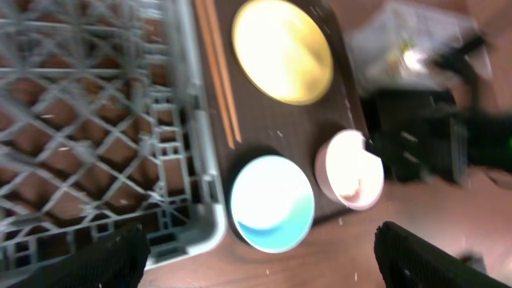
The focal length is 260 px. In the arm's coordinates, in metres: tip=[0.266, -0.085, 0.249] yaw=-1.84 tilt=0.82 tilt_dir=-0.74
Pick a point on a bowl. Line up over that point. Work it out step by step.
Bowl: at (273, 199)
Where the gripper would land: (167, 217)
Gap right in the picture ≈ 0.145 m
Gap up in the picture ≈ 0.026 m
Picture right, in the arm's axes = (cos(yaw), sin(yaw)) = (cos(-1.84), sin(-1.84)) = (-0.266, -0.964)
Picture up, in the arm's axes = (-sin(yaw), cos(yaw)) = (0.964, -0.266)
Move = gap right × picture right + gap up × picture up = 0.145 × (-0.266, -0.964) + 0.026 × (0.964, -0.266) = (-0.014, -0.147) m
Goal = tip + move = (0.266, -0.085) + (-0.014, -0.147) = (0.252, -0.232) m
Distance to move = √((-0.014)² + (-0.147)²) = 0.148 m
Already lined up (within 0.02 m)? 0.148 ≥ 0.02, so no
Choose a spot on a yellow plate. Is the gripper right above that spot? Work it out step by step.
Yellow plate: at (280, 42)
Where the gripper would land: (167, 217)
Gap right in the picture ≈ 0.158 m
Gap up in the picture ≈ 0.288 m
Picture right, in the arm's axes = (cos(yaw), sin(yaw)) = (cos(-1.84), sin(-1.84)) = (-0.266, -0.964)
Picture up, in the arm's axes = (-sin(yaw), cos(yaw)) = (0.964, -0.266)
Move = gap right × picture right + gap up × picture up = 0.158 × (-0.266, -0.964) + 0.288 × (0.964, -0.266) = (0.236, -0.229) m
Goal = tip + move = (0.266, -0.085) + (0.236, -0.229) = (0.502, -0.314) m
Distance to move = √(0.236² + (-0.229)²) = 0.329 m
Lined up (within 0.02 m)? 0.329 ≥ 0.02, so no
